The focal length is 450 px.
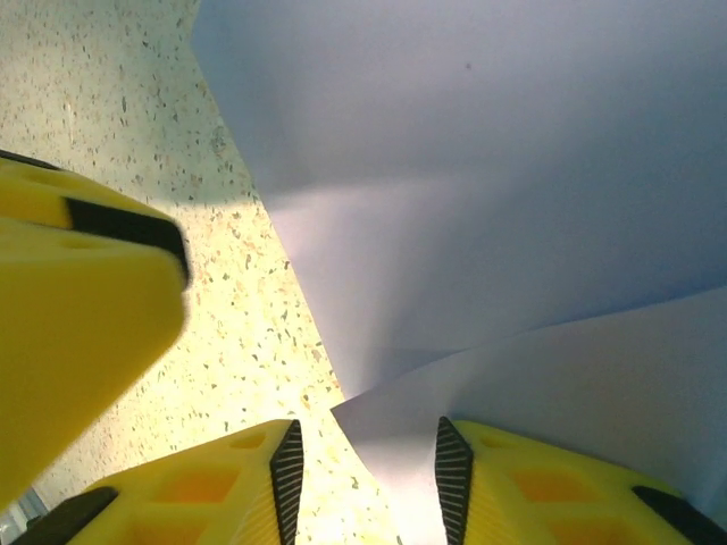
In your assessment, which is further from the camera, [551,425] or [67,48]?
[67,48]

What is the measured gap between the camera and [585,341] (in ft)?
0.241

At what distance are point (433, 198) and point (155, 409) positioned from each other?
0.163 meters

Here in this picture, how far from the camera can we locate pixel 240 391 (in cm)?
14.4

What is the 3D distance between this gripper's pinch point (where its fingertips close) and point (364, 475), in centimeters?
2.5

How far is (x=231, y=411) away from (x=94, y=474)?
0.580ft

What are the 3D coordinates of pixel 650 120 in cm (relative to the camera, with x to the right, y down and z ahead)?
(4.1, -2.2, 6.3)

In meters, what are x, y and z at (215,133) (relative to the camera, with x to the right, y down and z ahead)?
(-0.045, -0.043, 0.132)

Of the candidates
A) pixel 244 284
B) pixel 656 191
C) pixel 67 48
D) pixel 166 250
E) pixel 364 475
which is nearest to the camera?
pixel 656 191

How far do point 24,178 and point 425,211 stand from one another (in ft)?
0.255

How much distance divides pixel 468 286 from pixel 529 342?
0.050 ft

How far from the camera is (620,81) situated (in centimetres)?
6.5

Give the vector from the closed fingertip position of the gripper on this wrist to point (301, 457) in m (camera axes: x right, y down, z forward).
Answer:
(-0.015, 0.003, 0.000)

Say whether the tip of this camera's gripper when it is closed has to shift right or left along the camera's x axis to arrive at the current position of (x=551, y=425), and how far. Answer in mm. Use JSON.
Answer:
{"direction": "right", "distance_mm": 32}

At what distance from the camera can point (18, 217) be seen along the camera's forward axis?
78mm

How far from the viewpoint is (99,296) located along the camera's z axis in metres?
0.062

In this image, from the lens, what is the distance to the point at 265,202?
121 mm

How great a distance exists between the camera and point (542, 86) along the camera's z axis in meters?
0.072

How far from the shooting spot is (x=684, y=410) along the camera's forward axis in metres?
0.066

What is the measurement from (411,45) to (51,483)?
0.411 meters

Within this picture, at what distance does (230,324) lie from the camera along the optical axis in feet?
0.465

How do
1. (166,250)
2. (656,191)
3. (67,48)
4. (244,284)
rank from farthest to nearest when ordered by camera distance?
(67,48)
(244,284)
(166,250)
(656,191)

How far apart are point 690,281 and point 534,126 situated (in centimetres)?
3.3

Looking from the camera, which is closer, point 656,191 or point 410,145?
point 656,191

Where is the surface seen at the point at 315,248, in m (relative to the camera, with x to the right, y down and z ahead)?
(-0.012, -0.007, 0.111)

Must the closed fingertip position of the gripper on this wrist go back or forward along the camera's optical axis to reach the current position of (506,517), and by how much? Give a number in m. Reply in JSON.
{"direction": "back", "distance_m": 0.038}

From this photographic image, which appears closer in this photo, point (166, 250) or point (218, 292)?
point (166, 250)
